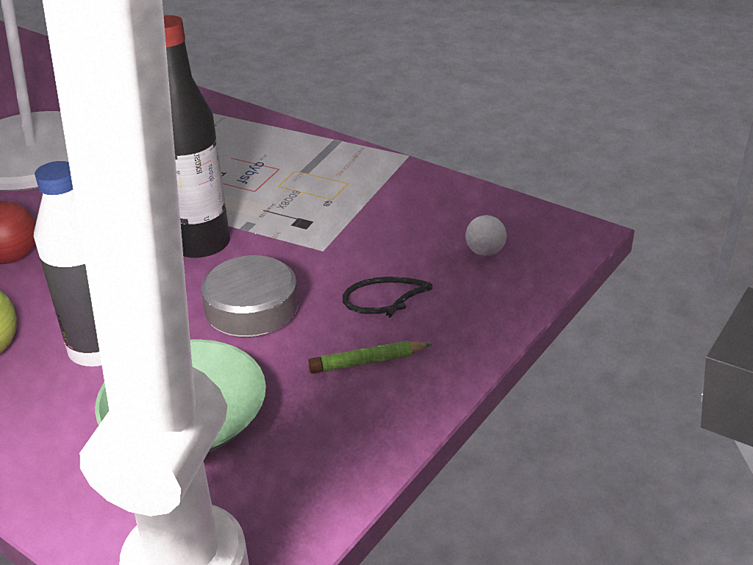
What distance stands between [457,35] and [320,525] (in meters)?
2.868

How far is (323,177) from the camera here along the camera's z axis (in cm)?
105.6

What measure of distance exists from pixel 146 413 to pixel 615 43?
9.926ft

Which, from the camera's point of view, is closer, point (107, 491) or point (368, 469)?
point (107, 491)

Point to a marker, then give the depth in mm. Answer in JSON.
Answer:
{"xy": [364, 356], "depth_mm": 798}

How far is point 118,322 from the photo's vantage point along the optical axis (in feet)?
1.542

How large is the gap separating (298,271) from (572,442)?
1.007m

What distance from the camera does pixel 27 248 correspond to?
922mm

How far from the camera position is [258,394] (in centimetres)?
74.4

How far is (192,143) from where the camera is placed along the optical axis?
0.865 metres

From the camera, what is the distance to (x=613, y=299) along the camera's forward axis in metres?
2.107

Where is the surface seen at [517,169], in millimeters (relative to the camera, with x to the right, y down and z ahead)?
(384, -307, 2574)

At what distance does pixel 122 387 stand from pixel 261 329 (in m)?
0.333

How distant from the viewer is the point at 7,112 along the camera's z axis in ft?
3.947

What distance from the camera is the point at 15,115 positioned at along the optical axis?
119.8cm

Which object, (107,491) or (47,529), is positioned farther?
(47,529)

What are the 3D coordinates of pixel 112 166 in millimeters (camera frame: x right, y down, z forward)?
(-116, -51, 413)

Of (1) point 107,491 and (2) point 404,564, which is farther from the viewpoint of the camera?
(2) point 404,564
